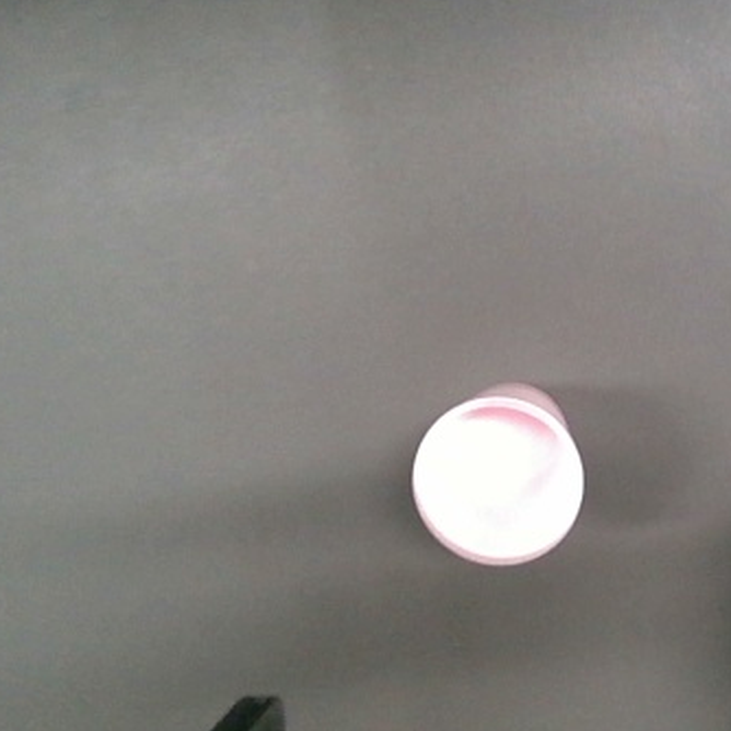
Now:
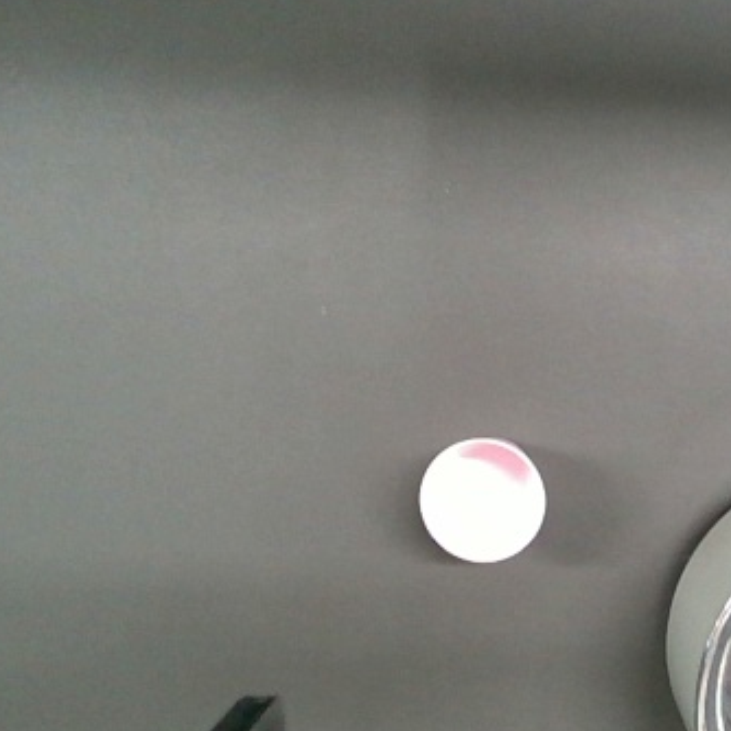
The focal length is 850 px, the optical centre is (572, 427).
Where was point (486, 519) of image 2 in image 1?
[508, 503]
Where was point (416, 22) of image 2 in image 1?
out of view
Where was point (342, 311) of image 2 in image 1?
[274, 262]
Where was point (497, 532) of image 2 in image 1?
[526, 518]
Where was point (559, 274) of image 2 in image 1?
[543, 151]
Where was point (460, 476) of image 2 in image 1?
[463, 453]
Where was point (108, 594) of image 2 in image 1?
[91, 659]
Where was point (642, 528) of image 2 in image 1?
[717, 463]
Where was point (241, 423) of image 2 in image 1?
[188, 429]
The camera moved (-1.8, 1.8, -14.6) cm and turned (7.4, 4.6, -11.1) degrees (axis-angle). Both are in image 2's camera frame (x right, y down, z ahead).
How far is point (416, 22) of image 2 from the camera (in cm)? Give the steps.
In image 1: out of view, so can't triangulate
Depth by eye ≈ 57.2 cm
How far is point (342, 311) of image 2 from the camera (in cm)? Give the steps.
In image 1: (274, 262)
Lens distortion: small
With the camera's turn undone = (274, 262) rotated by (-7.4, -4.6, 11.1) degrees = (230, 309)
Parallax in x = 230 − 342 = -112 px
Pixels from centre = 230 − 572 = -342 px
Depth = (focal length × move right − pixels from centre × move ahead) / parallax = (850 × (-1.8) − (-342) × (-14.6)) / (-112) = (-1530 − 4993.2) / (-112) = -6523.2 / (-112) = 58.2 cm
